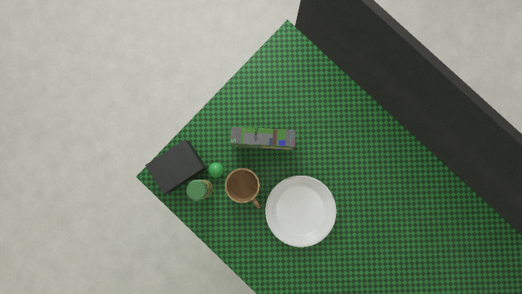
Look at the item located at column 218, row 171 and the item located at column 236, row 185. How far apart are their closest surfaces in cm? 2.2 cm
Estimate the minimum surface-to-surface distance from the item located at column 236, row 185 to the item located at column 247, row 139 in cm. 6.1 cm
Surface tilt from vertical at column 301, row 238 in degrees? 55°
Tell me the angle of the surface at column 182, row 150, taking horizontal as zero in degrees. 0°
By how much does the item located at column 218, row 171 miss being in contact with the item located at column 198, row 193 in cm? 1.7 cm
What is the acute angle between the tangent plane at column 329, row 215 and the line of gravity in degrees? 51°
